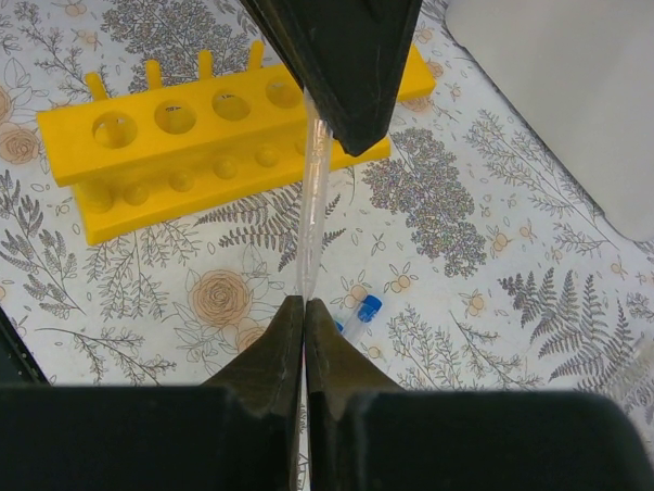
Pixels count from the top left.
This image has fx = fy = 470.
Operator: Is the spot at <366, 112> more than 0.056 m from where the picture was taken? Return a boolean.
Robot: True
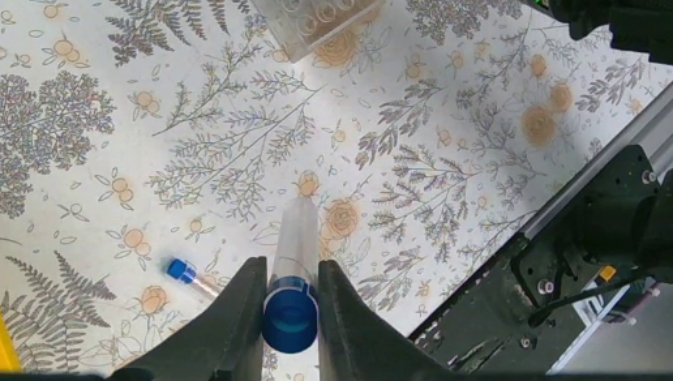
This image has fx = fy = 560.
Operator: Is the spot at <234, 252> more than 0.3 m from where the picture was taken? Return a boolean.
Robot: True
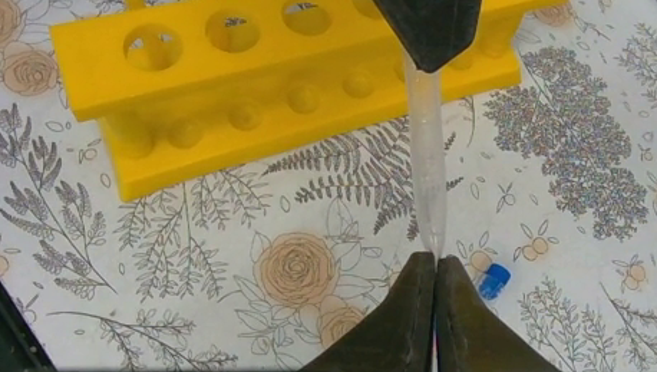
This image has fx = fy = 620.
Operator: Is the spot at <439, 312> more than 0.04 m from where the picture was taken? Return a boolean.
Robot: True
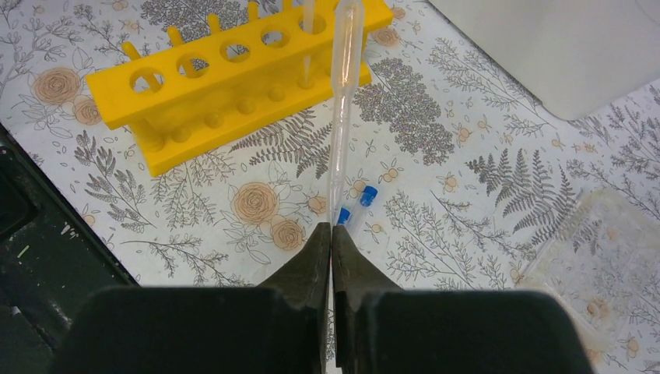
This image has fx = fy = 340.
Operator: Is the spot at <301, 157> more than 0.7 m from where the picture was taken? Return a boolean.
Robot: False
